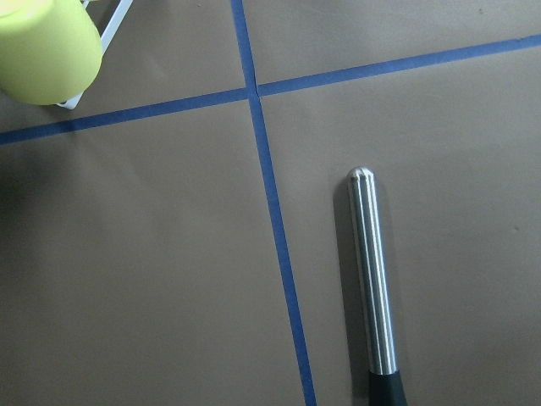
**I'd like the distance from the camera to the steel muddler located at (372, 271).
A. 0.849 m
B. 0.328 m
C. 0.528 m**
B. 0.328 m

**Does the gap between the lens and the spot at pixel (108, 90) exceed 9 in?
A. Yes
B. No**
A. Yes

